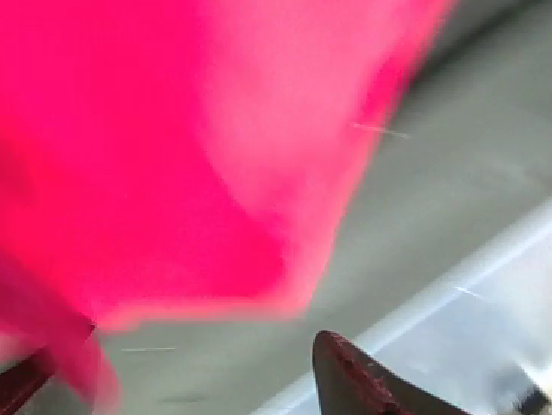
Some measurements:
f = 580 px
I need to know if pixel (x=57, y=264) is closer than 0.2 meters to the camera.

Yes

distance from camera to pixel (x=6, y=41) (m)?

0.091 meters

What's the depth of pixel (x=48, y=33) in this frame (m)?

0.094 meters

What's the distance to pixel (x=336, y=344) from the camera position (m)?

0.129 meters

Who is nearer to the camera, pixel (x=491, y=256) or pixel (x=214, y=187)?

Pixel (x=214, y=187)

